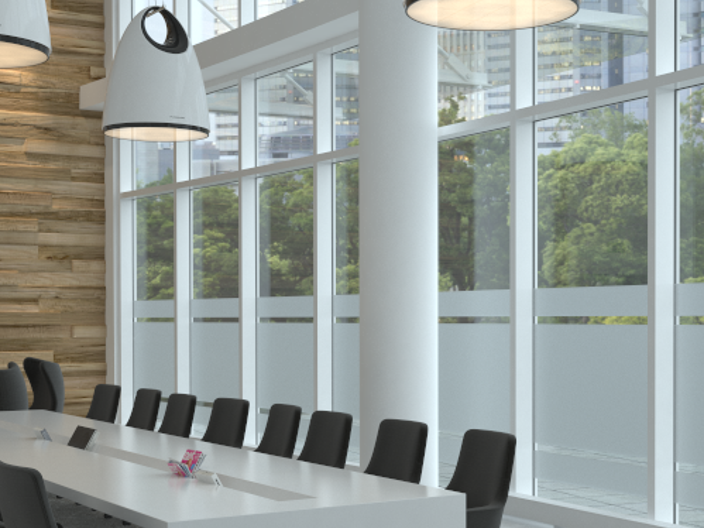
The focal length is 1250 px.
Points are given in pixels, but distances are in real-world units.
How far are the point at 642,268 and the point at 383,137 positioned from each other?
2556mm

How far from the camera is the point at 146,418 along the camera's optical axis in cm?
1048

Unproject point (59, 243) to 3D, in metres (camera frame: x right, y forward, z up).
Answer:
(-3.77, 16.37, 0.25)

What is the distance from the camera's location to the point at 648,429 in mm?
8429

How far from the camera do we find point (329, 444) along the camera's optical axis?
7862 millimetres

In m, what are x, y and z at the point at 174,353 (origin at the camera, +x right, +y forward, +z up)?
(-2.19, 15.53, -1.11)

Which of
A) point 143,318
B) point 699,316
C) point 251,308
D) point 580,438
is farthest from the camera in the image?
point 143,318

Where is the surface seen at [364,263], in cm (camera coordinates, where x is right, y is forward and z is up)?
(11, 1034, 0)

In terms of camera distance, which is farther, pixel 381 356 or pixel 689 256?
pixel 381 356

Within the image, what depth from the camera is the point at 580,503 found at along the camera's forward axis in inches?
366

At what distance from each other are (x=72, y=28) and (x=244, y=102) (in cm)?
381

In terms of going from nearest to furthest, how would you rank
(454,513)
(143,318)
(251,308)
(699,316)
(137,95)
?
(454,513), (699,316), (137,95), (251,308), (143,318)

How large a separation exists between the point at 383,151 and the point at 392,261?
90cm

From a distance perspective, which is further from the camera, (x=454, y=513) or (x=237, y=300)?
(x=237, y=300)

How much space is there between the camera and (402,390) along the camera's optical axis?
33.2 ft

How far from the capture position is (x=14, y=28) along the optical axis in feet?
23.1

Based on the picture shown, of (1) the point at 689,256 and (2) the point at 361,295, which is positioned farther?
(2) the point at 361,295

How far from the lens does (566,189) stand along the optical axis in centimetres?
954

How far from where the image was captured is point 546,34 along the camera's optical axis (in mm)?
9811

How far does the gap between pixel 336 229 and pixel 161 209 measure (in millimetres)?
4029

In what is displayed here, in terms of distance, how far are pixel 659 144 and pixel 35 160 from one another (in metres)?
9.93

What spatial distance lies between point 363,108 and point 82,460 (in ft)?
14.1

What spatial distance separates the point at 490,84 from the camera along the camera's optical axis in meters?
10.4
